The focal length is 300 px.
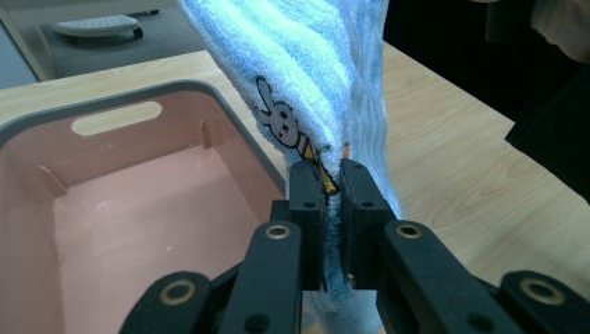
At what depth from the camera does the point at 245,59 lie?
0.332ft

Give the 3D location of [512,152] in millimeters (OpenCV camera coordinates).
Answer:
(300, -21, 414)

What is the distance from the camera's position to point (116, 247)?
277mm

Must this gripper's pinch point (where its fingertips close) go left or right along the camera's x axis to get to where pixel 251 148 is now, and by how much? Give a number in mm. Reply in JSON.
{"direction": "left", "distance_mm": 48}

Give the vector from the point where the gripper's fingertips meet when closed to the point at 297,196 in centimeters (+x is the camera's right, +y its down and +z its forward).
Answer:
(-0.9, 0.1, -3.0)

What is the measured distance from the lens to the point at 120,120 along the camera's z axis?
0.401m

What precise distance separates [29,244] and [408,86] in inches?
20.45

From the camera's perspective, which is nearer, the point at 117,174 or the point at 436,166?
the point at 117,174

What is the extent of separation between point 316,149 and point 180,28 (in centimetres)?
201.7

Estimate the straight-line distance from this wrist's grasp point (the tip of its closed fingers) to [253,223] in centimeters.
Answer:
20.3

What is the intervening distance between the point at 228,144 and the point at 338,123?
0.226m

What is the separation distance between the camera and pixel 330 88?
107mm

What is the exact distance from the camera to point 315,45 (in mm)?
109

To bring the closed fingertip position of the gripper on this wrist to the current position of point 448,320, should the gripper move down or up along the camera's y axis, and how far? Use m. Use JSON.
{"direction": "down", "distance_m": 0.017}

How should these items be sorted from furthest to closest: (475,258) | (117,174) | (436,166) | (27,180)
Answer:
(436,166) → (117,174) → (475,258) → (27,180)

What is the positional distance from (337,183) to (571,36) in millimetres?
166

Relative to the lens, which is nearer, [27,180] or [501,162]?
[27,180]

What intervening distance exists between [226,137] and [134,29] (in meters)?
1.761

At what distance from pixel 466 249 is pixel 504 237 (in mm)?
51

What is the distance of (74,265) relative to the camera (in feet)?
0.862

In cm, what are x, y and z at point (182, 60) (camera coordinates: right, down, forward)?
(-19.0, -18.1, 51.0)

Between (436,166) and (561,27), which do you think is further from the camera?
(436,166)

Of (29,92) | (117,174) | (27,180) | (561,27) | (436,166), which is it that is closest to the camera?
(561,27)

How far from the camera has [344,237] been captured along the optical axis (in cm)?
9.0

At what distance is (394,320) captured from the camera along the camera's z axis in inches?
2.67

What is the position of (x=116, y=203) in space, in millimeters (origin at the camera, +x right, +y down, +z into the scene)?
(-184, 38, 308)

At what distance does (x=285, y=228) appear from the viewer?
7.1cm
